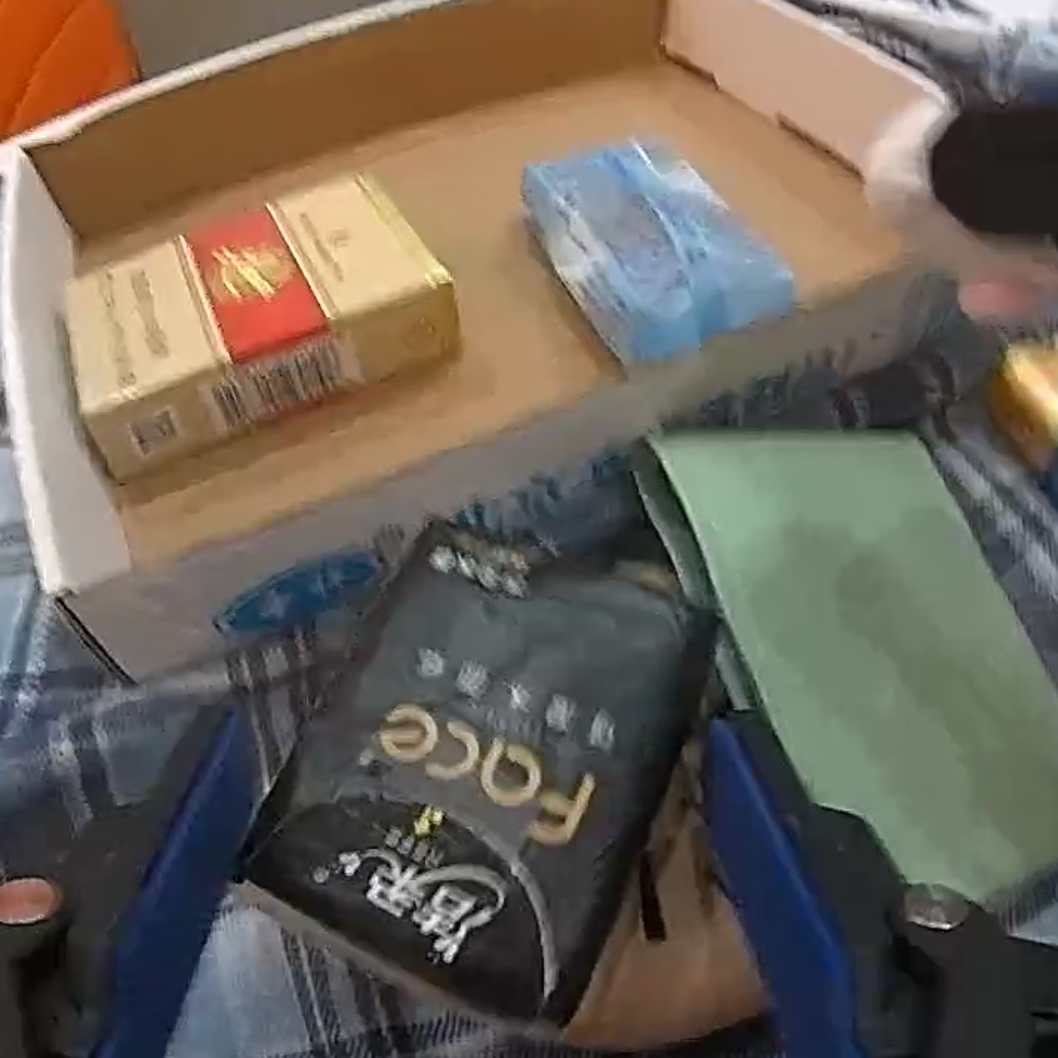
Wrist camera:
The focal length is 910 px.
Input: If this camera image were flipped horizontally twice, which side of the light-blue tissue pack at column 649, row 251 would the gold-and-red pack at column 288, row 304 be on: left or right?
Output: Left
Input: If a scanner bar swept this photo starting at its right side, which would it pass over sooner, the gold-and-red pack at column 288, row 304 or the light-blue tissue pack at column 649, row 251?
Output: The light-blue tissue pack
